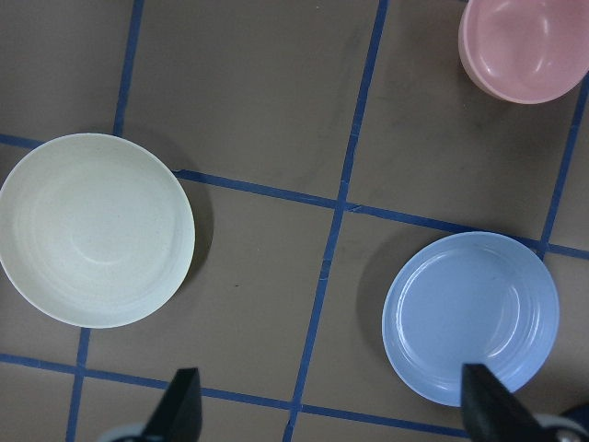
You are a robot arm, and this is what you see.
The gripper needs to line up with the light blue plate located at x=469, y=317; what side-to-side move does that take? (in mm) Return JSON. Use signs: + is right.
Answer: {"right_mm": 187}
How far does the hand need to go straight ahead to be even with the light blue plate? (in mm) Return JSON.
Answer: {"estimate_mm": 324}
